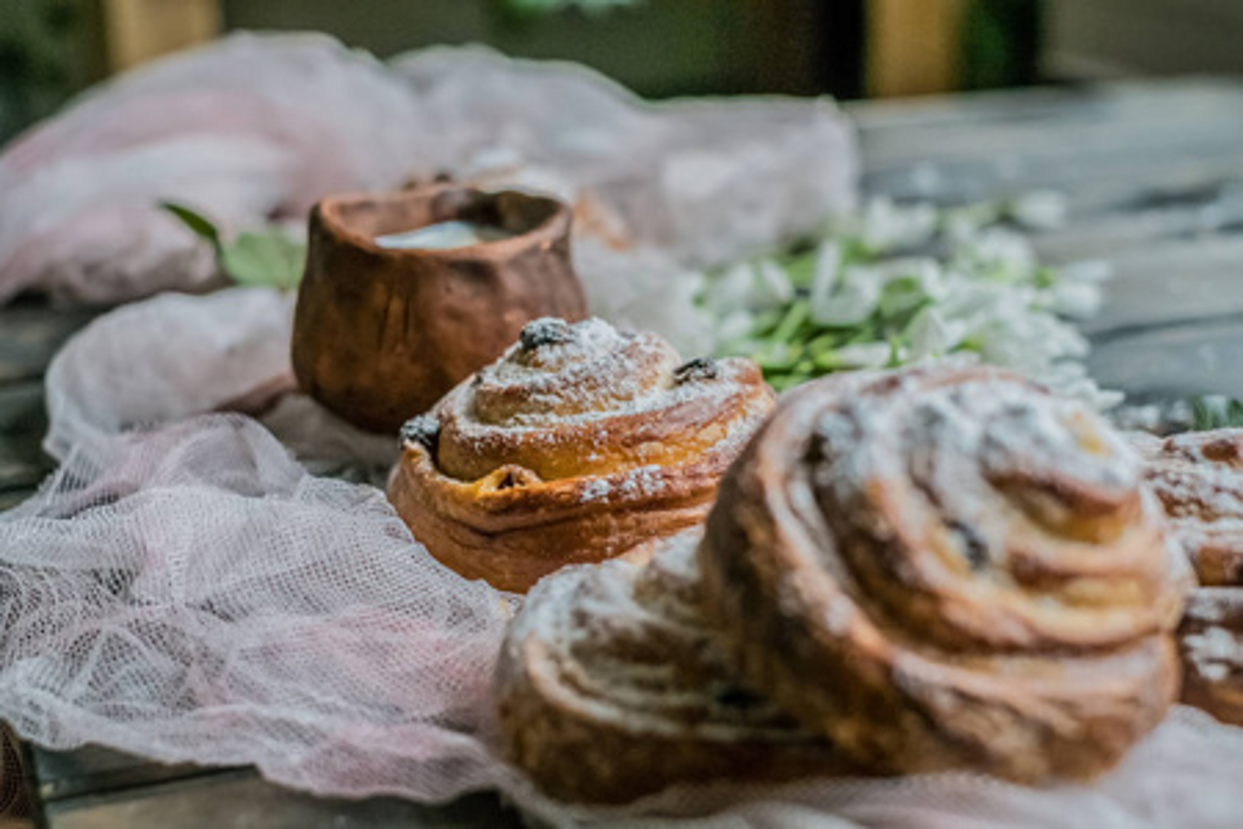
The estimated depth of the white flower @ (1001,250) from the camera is 32.5in.
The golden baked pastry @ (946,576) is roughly 3.8in across.
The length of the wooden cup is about 3.4in.
